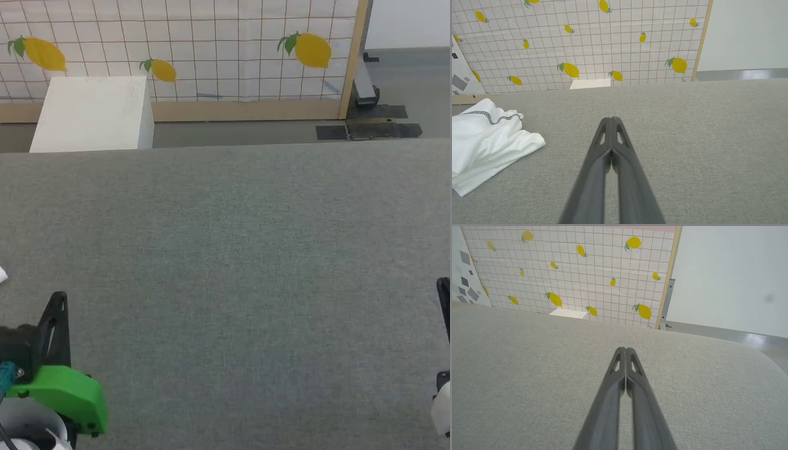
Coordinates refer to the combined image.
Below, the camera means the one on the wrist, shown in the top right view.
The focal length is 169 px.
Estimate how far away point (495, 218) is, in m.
0.200
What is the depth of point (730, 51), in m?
1.006
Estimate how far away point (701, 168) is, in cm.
23.1
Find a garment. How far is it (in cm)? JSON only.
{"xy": [457, 151], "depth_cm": 19.4}
